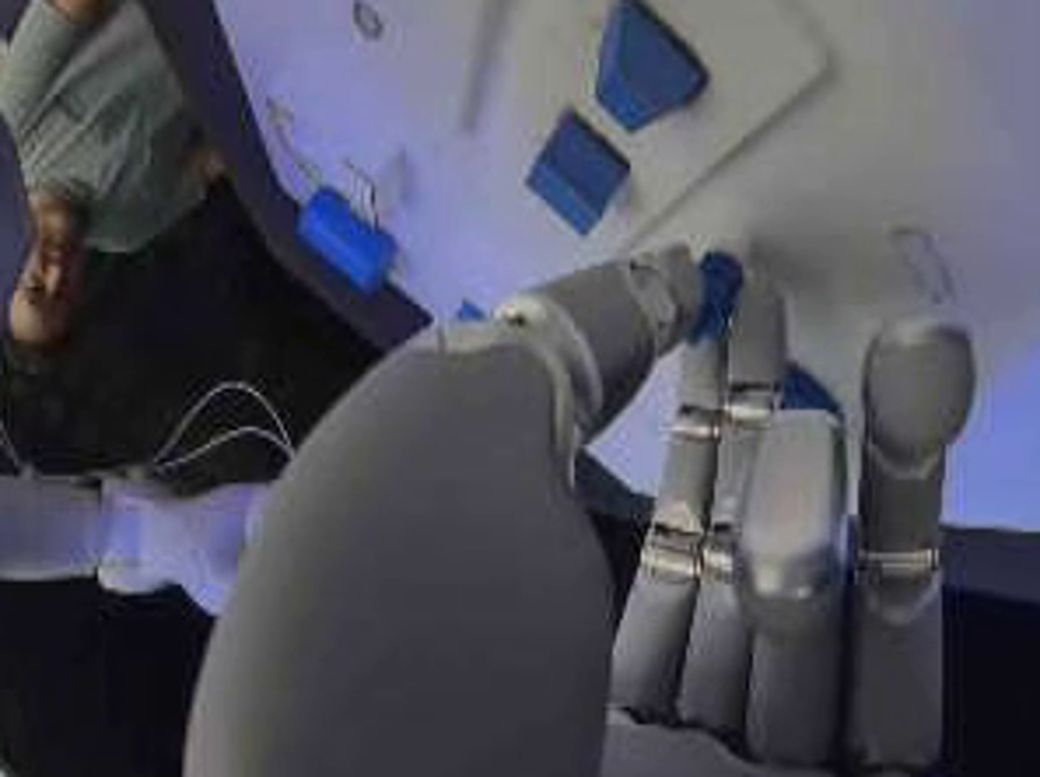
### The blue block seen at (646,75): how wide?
1.9 centimetres

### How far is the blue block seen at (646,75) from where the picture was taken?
8.2 centimetres

